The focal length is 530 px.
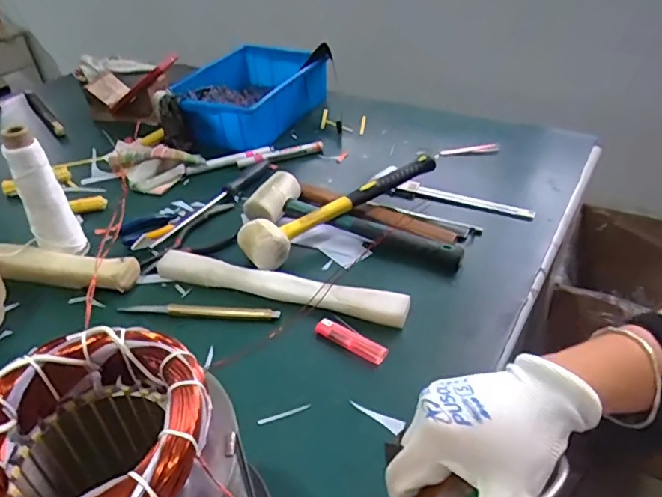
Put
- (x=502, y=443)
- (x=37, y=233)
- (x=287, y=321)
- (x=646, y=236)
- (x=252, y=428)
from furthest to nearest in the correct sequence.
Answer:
(x=646, y=236)
(x=37, y=233)
(x=287, y=321)
(x=252, y=428)
(x=502, y=443)

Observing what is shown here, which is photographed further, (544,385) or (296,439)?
(296,439)

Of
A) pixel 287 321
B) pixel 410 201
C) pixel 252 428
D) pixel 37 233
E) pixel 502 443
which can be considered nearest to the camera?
pixel 502 443

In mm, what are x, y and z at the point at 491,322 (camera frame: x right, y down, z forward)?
(169, 77, 553)

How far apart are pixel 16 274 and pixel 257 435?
37.1cm

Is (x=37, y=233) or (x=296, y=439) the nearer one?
(x=296, y=439)

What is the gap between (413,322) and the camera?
55.3 cm

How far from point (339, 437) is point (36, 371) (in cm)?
25.0

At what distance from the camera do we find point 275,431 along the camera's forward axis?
463 millimetres

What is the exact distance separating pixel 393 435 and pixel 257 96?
2.716 ft

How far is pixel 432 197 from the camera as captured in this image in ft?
2.460

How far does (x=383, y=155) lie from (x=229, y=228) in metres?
0.366

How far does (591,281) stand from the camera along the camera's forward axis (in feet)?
4.584

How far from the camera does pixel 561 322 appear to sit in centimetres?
107.8

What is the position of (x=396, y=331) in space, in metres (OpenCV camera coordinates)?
(0.068, 0.086, 0.549)

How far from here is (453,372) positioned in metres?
0.512

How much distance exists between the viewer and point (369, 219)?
0.679 metres

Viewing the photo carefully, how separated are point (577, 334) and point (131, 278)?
876 millimetres

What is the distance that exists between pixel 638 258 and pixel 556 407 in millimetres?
1196

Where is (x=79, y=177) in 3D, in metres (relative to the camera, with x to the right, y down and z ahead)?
(-0.414, -0.118, 0.864)

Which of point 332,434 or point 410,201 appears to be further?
point 410,201

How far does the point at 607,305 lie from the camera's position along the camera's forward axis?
3.428 feet

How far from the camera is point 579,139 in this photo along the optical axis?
2.878ft
